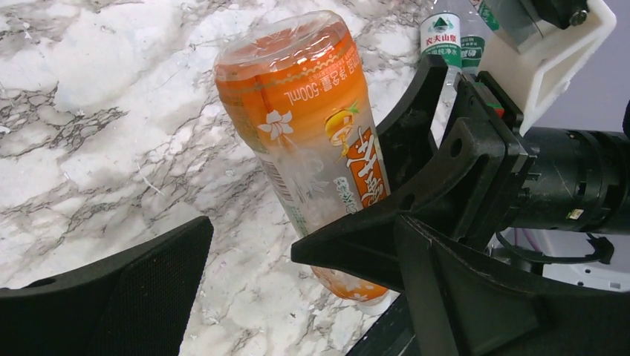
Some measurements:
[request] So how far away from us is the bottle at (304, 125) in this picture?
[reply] ~0.131m
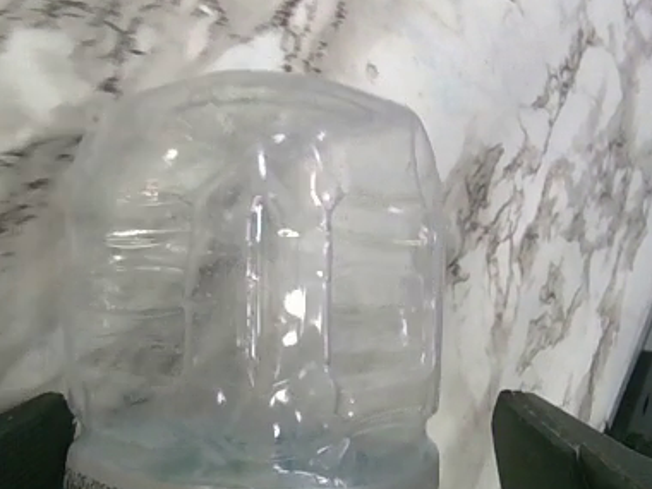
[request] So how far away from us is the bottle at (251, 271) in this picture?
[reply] ~0.145m
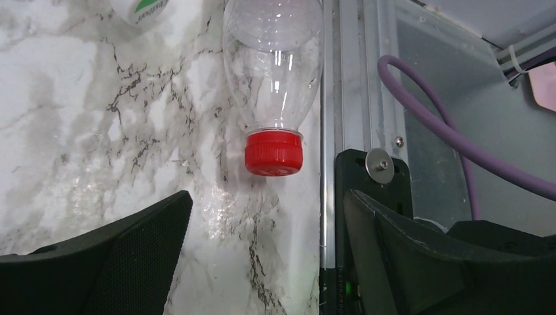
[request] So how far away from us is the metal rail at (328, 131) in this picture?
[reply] ~0.223m
